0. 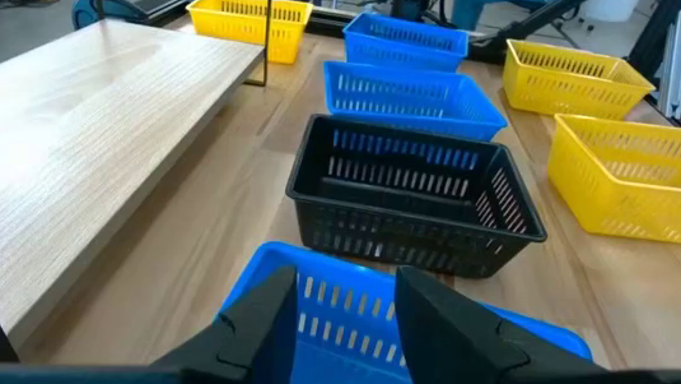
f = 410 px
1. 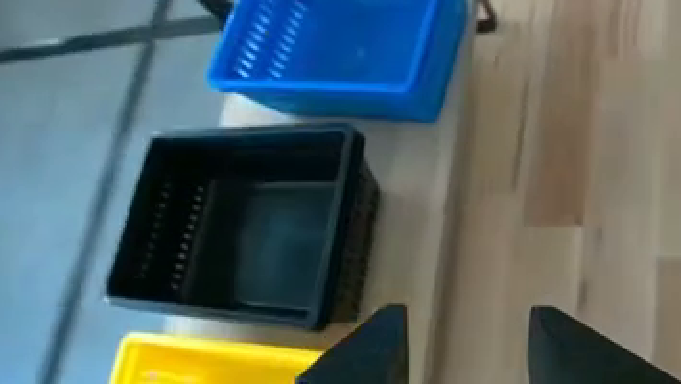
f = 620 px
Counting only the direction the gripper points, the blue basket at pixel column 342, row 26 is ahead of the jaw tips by 15.4 inches.
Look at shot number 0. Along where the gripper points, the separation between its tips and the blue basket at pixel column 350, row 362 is 3.4 inches.
